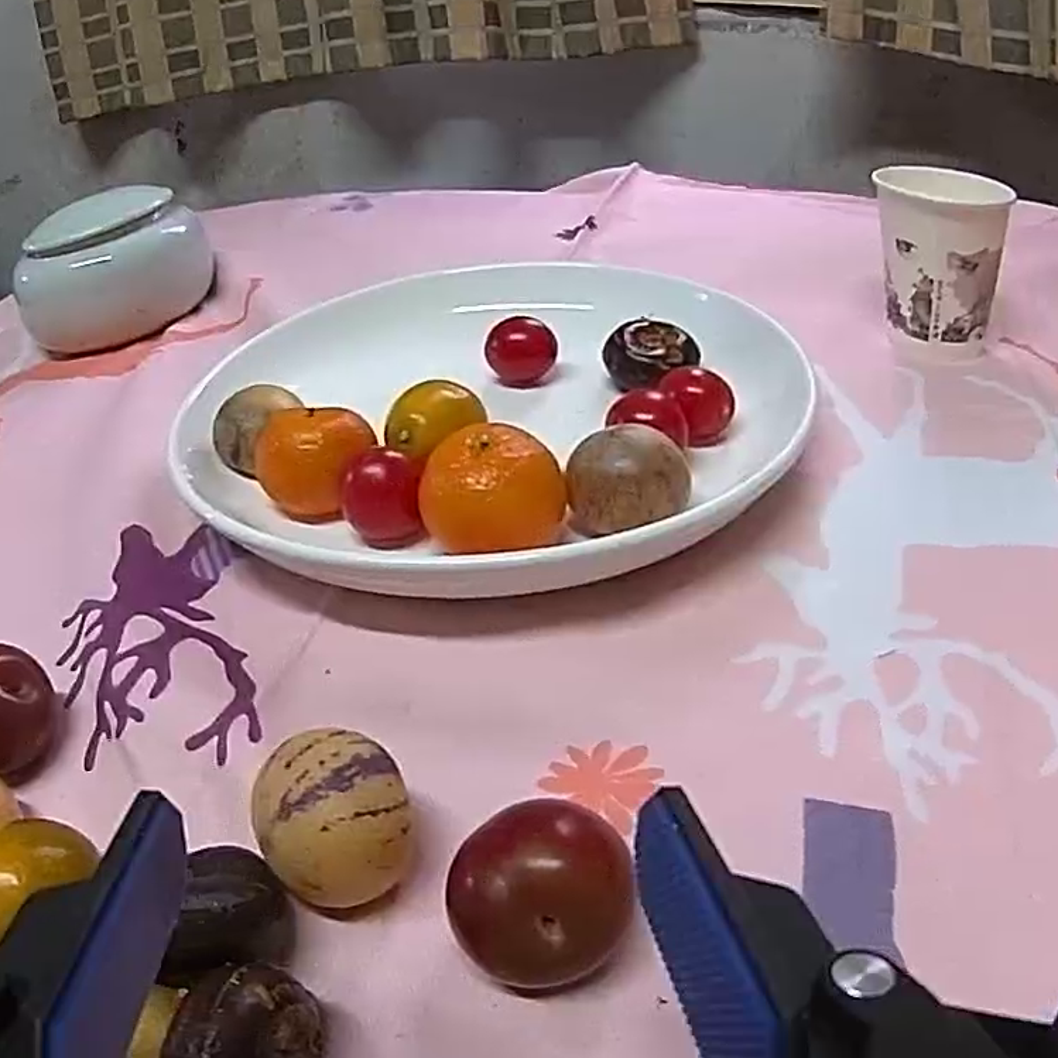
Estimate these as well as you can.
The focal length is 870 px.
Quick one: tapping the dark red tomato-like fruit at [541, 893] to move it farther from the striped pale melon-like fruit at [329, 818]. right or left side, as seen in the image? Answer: left
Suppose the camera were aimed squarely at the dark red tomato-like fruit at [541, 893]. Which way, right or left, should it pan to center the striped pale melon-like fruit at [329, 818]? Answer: left
